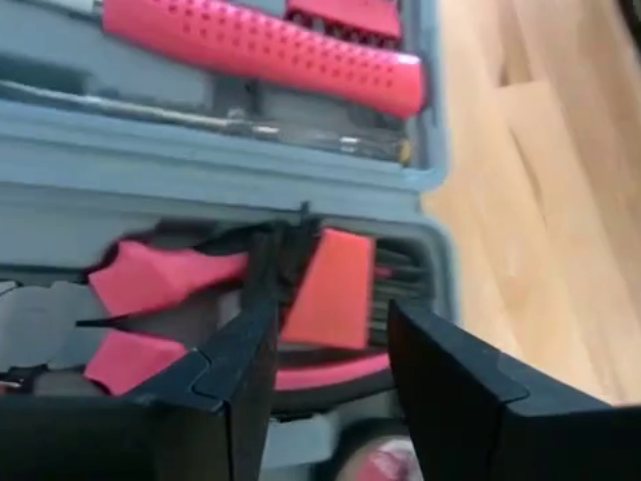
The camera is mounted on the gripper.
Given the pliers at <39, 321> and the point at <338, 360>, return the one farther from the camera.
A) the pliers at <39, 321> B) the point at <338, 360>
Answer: B
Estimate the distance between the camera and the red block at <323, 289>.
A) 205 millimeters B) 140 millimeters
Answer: B
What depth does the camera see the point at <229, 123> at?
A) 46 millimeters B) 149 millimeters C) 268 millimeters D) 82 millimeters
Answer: B
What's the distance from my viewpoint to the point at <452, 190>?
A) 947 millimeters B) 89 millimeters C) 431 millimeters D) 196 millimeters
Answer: D
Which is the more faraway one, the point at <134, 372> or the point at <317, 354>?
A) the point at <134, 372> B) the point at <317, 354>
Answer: B
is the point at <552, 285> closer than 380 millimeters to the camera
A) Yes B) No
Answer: A
